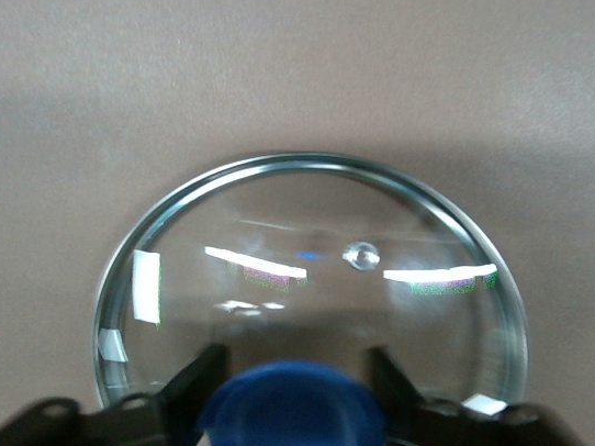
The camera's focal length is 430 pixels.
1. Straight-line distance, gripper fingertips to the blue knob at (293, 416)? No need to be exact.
Approx. 45 millimetres
